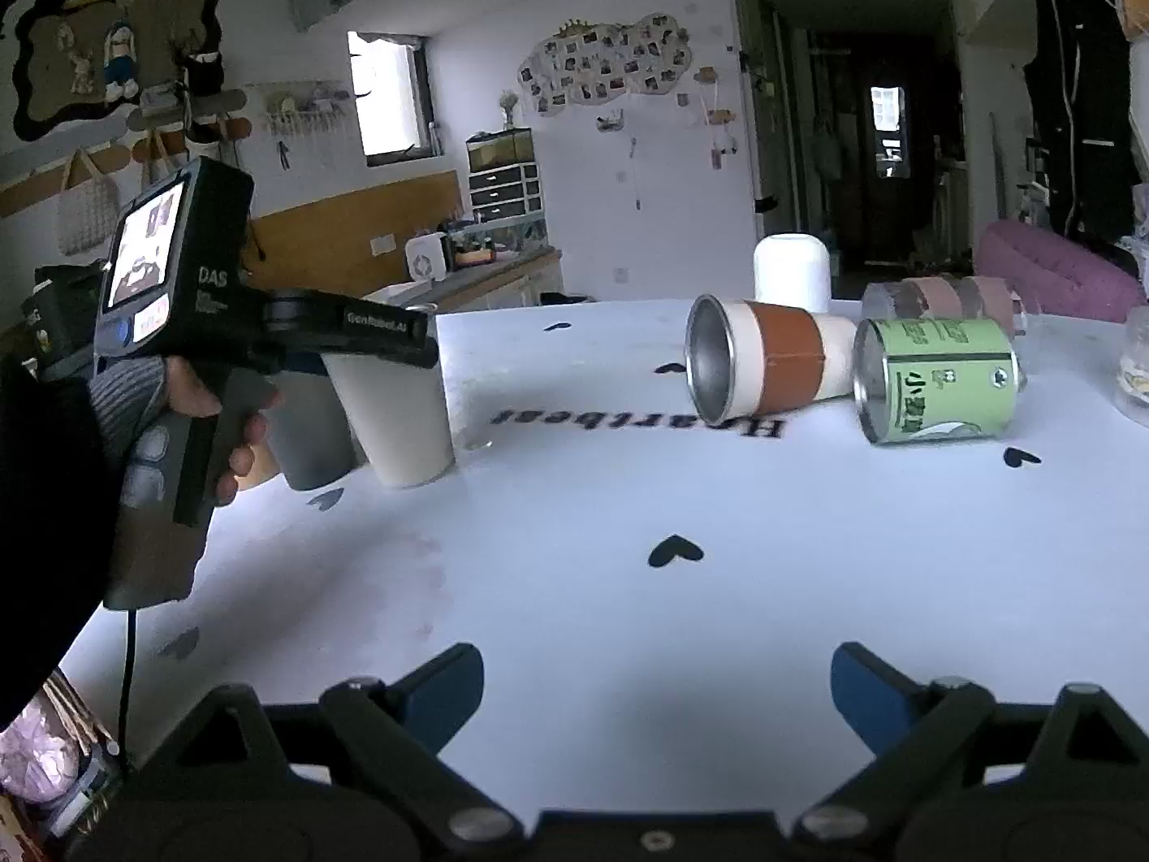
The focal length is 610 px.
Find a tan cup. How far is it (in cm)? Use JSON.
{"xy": [755, 360], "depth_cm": 33.8}
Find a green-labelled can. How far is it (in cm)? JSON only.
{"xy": [926, 378], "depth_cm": 29.1}
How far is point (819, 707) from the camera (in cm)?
19.1
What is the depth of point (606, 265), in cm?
295.5
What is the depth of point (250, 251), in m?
1.814
